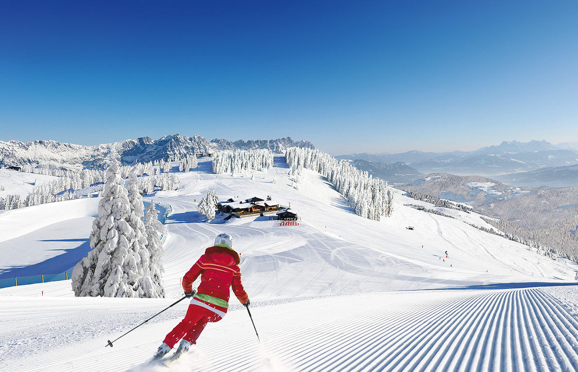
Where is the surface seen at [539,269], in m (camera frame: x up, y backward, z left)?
(-20.24, -62.28, -60.77)

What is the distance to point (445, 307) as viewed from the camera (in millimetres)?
9375

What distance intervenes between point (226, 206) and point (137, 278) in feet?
150

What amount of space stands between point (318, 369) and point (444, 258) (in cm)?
4938

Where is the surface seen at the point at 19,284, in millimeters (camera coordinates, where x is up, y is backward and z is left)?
(-6771, -17656, 18495)

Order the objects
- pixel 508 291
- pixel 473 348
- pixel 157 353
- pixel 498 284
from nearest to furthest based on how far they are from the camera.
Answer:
pixel 157 353 < pixel 473 348 < pixel 508 291 < pixel 498 284

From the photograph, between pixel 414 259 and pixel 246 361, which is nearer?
pixel 246 361

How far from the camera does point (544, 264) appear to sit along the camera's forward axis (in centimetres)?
6725

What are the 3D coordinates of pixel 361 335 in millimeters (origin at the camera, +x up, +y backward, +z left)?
(-3391, -5848, -1651)

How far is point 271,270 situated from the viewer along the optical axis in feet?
98.3

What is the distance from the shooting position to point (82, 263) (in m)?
16.3

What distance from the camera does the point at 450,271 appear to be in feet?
118

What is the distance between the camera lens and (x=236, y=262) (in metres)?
4.73

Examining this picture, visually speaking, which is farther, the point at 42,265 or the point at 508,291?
the point at 42,265

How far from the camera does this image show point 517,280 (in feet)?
105

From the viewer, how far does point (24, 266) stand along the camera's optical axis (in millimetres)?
31375

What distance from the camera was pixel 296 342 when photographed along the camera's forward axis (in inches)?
207

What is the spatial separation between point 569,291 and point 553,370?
44.0 feet

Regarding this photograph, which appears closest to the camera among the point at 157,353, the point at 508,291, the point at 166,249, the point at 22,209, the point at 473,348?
the point at 157,353

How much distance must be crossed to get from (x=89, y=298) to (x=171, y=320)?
736 centimetres

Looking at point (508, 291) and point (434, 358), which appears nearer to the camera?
point (434, 358)

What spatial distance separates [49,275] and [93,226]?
7.50 meters

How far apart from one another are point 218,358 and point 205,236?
136 ft
